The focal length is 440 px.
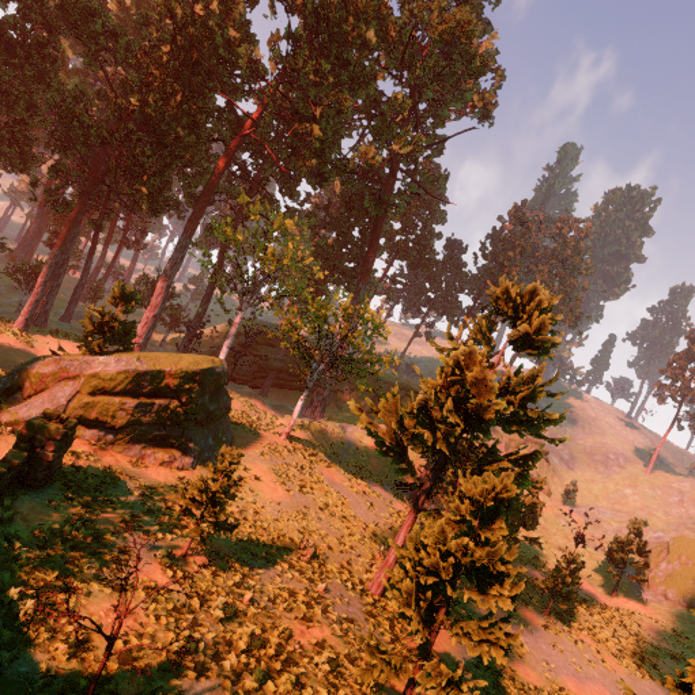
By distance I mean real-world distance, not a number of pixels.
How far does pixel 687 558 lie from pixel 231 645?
38425 mm

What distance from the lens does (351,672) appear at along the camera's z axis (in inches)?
418

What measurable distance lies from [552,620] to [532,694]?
7.44 metres

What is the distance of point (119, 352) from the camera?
20.3m

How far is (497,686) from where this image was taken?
14.4 meters

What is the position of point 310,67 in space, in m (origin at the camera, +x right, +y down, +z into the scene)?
(-2.49, -19.70, 32.04)

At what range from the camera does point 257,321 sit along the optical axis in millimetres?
57158

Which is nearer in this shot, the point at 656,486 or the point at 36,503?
the point at 36,503

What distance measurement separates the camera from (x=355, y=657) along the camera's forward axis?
36.9 ft

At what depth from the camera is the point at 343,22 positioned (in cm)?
3397

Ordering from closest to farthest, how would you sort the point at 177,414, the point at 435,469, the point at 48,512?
the point at 48,512
the point at 435,469
the point at 177,414

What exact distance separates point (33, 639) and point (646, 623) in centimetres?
3520

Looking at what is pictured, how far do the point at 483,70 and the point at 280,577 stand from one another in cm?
4133

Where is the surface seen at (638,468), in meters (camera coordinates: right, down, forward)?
(46.60, 19.43, 66.33)

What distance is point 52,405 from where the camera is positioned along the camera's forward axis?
18.0 meters

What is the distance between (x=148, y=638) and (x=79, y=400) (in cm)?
1177

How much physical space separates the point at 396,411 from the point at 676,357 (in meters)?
69.8

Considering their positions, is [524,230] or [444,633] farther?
[524,230]

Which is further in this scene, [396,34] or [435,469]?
[396,34]

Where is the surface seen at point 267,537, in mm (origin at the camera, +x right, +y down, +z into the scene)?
(-3174, 7651, 17202)

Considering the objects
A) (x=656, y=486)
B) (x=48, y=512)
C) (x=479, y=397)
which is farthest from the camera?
(x=656, y=486)

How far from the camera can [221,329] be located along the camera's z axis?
5693cm

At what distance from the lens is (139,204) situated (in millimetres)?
31740
